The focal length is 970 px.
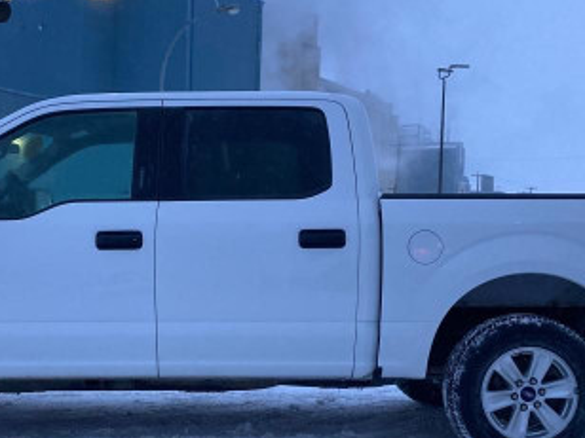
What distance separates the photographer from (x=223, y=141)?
201 inches

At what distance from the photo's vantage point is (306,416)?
247 inches

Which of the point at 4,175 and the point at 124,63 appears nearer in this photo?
the point at 4,175

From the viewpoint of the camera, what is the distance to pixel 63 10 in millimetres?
51715

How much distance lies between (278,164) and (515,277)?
4.45ft

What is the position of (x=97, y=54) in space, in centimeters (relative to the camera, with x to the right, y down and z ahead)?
(-1084, -921, 5344)

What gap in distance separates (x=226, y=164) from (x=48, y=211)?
0.96m

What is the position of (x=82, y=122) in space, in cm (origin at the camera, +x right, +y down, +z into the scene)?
(-111, -51, 506)

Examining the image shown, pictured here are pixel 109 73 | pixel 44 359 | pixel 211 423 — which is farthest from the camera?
pixel 109 73

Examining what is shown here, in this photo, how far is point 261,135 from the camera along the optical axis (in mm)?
5141

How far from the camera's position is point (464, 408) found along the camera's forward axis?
4978 mm

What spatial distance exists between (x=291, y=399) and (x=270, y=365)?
1.98 metres

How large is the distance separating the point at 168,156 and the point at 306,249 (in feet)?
2.87

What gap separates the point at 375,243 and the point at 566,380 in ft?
3.87

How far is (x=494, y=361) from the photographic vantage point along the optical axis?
196 inches

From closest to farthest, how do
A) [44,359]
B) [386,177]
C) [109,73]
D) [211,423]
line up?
[44,359]
[211,423]
[386,177]
[109,73]

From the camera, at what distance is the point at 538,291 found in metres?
5.14

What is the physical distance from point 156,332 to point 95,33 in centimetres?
5036

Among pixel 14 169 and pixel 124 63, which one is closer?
pixel 14 169

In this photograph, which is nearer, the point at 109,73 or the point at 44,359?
the point at 44,359

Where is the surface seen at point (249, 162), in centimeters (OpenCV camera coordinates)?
(-23, -30, 509)

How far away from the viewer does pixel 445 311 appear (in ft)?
16.5

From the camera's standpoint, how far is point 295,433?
573cm
